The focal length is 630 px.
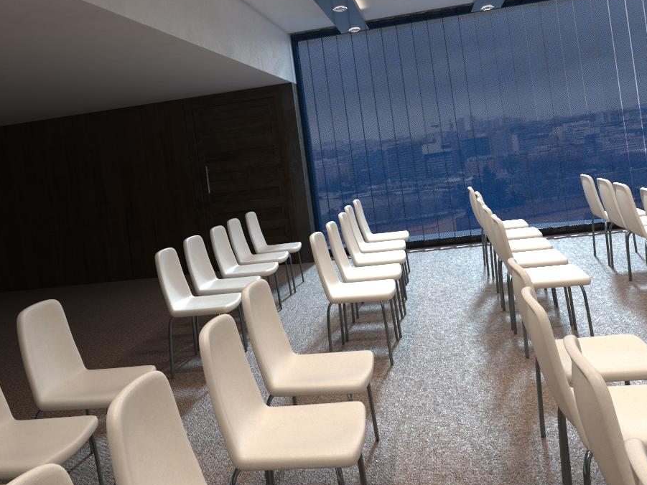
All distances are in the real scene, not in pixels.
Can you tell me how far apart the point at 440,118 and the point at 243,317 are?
14.4 feet

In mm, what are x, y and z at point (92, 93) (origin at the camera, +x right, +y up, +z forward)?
(-2606, 1663, 6863)

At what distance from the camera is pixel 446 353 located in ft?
14.8

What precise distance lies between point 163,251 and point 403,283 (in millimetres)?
2343

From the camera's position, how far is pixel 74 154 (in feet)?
29.4

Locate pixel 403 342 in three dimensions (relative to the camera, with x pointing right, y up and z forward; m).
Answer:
(0.59, -0.73, 4.86)

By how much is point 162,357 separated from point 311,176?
4051mm

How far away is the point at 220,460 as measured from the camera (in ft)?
11.1

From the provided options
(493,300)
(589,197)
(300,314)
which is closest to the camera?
(493,300)

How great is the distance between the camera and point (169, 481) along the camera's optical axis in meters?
1.99

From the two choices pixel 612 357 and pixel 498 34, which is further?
pixel 498 34

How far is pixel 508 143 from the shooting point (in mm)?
8178

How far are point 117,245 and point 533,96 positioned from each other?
20.0ft

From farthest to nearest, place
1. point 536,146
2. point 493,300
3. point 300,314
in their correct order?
point 536,146 > point 300,314 > point 493,300

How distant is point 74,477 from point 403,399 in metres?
1.81

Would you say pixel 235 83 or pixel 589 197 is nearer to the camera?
pixel 589 197

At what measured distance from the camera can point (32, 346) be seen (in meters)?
3.22

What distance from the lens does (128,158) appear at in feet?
29.0

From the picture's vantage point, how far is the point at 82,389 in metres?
3.29

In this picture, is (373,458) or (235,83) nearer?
(373,458)

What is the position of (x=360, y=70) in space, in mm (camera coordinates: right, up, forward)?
(512, 2325, 8331)

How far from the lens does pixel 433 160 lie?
27.5 ft

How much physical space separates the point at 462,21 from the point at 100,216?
5752 mm
